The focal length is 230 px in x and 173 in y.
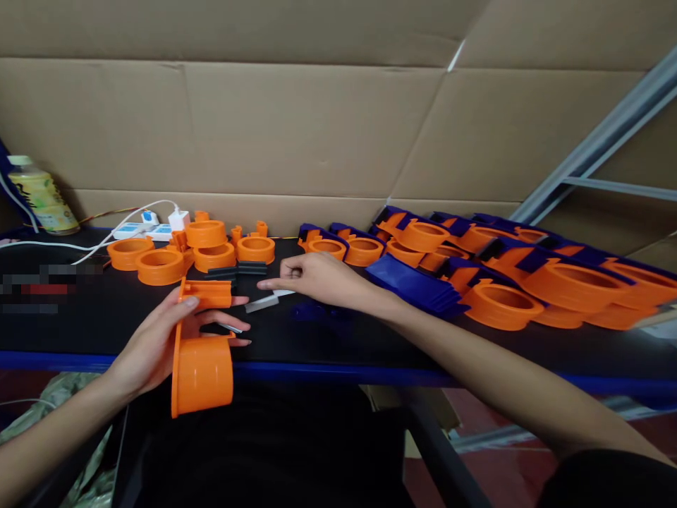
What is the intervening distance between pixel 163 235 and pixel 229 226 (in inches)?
5.96

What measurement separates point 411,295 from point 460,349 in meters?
0.15

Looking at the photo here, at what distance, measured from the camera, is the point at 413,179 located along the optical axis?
0.55m

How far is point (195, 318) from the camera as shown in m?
0.23

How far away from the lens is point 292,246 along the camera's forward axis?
0.56m

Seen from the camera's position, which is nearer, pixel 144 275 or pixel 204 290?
pixel 204 290

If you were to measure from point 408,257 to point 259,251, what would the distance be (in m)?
0.30

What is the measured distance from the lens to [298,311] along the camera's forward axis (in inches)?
12.52

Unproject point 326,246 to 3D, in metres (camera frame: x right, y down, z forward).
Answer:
(-0.027, -0.019, 0.468)

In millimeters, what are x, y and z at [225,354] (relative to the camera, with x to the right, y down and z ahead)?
(-98, 120, 184)

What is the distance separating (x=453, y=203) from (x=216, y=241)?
536mm

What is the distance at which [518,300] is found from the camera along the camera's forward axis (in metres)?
0.45

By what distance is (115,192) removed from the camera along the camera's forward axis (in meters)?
0.37

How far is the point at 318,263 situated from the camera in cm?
27.1

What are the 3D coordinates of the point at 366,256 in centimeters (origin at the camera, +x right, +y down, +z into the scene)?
(5.0, 0.7, 49.9)

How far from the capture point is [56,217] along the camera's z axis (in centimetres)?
30.6

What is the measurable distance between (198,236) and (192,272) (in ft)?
0.30

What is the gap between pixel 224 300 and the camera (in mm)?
233

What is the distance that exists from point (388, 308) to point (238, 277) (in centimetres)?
23.0
